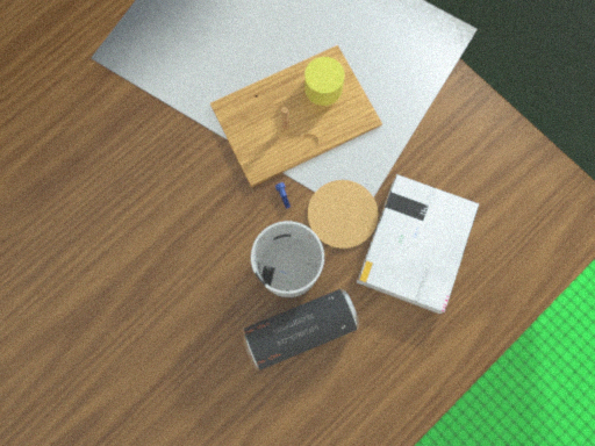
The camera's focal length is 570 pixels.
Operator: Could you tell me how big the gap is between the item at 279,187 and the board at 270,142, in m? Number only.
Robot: 0.013
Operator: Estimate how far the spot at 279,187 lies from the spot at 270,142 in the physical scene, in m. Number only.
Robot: 0.065
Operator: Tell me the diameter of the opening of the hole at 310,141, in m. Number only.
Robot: 0.022
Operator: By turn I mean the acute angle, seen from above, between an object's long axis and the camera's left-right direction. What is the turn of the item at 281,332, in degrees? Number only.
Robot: 22
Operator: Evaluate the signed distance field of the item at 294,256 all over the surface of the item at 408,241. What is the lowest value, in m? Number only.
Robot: 0.049
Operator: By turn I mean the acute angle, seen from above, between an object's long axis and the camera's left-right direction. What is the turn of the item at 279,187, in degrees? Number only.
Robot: 69
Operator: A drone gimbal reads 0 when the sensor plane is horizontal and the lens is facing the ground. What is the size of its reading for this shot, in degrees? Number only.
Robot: 13
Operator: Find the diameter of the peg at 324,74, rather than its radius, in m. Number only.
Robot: 0.051
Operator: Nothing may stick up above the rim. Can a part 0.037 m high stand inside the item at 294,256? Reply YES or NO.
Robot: YES.
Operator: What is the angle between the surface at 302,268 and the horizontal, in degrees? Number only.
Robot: 0
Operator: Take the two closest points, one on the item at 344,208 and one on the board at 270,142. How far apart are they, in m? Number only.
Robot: 0.040
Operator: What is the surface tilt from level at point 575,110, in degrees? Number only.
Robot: 90
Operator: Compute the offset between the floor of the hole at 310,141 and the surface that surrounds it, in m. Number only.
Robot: 0.004
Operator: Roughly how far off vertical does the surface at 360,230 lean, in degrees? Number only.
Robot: 90
